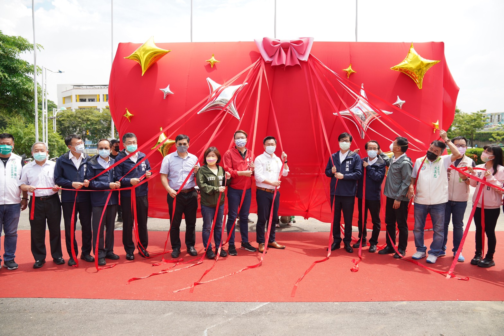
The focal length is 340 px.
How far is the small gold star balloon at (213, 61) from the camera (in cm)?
562.1
